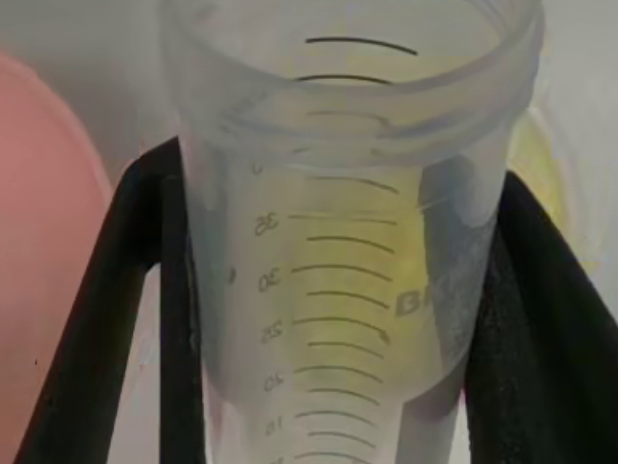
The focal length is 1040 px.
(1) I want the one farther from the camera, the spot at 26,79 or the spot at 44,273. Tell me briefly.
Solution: The spot at 44,273 is the more distant one.
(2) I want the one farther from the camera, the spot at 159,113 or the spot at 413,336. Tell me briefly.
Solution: The spot at 159,113 is the more distant one.
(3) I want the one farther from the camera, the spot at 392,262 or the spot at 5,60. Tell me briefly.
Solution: The spot at 5,60 is the more distant one.
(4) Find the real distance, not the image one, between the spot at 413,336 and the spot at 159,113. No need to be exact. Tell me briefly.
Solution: Around 25 cm, point to point.
